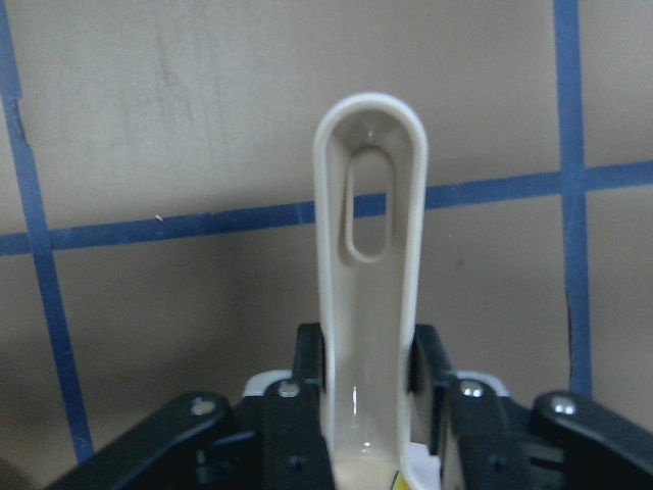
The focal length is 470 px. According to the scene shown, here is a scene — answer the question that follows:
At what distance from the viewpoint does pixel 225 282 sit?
0.215 metres

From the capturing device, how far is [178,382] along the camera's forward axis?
22.2 centimetres

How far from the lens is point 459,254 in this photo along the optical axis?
20.6 cm

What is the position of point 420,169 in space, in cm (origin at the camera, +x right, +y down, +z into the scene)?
(3.1, -2.5, 16.0)

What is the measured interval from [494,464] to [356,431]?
0.093m

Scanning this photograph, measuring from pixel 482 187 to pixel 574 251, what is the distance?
1.92 inches

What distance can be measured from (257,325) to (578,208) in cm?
14.9

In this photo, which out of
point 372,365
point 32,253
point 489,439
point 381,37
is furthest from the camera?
point 32,253

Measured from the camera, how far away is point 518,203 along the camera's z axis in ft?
0.663

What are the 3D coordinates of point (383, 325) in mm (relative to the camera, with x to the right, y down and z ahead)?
(18, 28, 162)

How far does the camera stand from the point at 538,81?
197 millimetres

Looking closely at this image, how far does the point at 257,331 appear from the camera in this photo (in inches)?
8.50

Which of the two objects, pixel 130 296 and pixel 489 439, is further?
pixel 130 296

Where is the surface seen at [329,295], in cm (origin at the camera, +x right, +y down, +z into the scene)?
(-0.1, 1.7, 14.9)

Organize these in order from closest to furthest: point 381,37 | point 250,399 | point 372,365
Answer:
1. point 250,399
2. point 372,365
3. point 381,37

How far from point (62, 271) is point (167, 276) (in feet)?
0.166

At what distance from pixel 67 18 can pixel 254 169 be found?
107 mm

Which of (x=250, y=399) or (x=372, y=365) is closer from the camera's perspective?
(x=250, y=399)

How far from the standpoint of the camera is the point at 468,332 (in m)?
0.209

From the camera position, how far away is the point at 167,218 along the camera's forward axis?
214 mm

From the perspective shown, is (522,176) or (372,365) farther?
(522,176)

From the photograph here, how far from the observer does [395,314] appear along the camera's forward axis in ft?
0.518

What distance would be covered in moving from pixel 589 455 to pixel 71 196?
22.0cm
